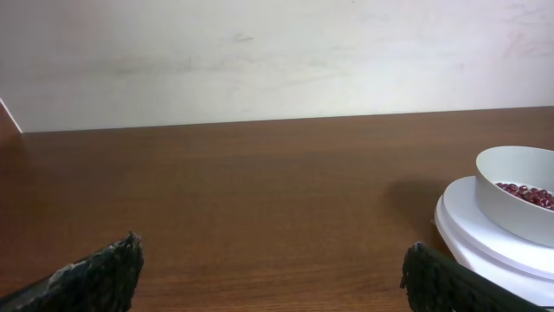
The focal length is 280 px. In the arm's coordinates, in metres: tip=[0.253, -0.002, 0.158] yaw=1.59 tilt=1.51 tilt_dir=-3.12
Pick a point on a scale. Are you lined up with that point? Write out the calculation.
Scale: pixel (508, 259)
Where the gripper would land if lowered vertically: below the image
Gap right in the image ≈ 0.199 m
Gap up in the image ≈ 0.105 m
Image right, in the arm's axes = (cos(yaw), sin(yaw)) = (cos(1.59), sin(1.59)) = (-0.019, 1.000)
Image up, in the arm's axes = (-sin(yaw), cos(yaw)) = (-1.000, -0.019)
Move = gap right × image right + gap up × image up = 0.199 × (-0.019, 1.000) + 0.105 × (-1.000, -0.019) = (-0.109, 0.197) m
Target = tip + move = (0.253, -0.002) + (-0.109, 0.197) = (0.144, 0.195) m
Distance to move = √((-0.109)² + 0.197²) = 0.225 m
Lined up (within 0.02 m)? 0.225 ≥ 0.02, so no
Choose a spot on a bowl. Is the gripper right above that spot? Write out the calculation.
Bowl: pixel (520, 165)
Where the gripper would land if lowered vertically: below the image
Gap right in the image ≈ 0.268 m
Gap up in the image ≈ 0.202 m
Image right, in the arm's axes = (cos(yaw), sin(yaw)) = (cos(1.59), sin(1.59)) = (-0.019, 1.000)
Image up, in the arm's axes = (-sin(yaw), cos(yaw)) = (-1.000, -0.019)
Move = gap right × image right + gap up × image up = 0.268 × (-0.019, 1.000) + 0.202 × (-1.000, -0.019) = (-0.207, 0.264) m
Target = tip + move = (0.253, -0.002) + (-0.207, 0.264) = (0.046, 0.262) m
Distance to move = √((-0.207)² + 0.264²) = 0.335 m
Lined up (within 0.02 m)? 0.335 ≥ 0.02, so no
